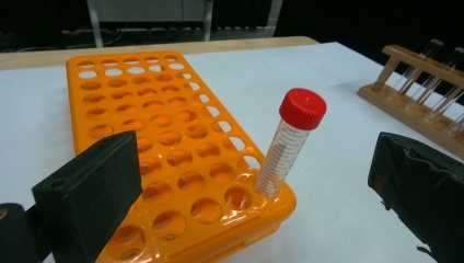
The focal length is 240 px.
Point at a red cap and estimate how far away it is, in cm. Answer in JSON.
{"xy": [303, 109], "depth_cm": 11.0}
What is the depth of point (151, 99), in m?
0.219
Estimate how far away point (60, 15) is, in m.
1.649
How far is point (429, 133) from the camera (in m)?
0.333
